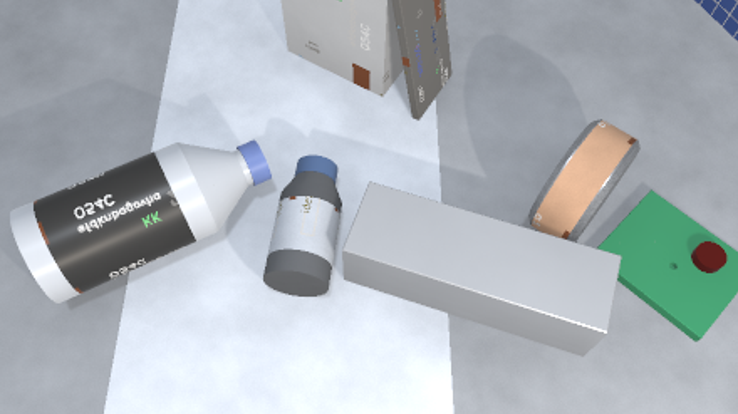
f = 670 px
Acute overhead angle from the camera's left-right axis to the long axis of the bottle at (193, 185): 28 degrees
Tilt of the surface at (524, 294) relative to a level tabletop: 0 degrees
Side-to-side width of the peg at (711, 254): 0.8 inches
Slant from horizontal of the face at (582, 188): 39 degrees
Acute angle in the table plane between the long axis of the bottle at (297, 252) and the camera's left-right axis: 83 degrees
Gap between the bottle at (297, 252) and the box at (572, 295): 0.3 inches
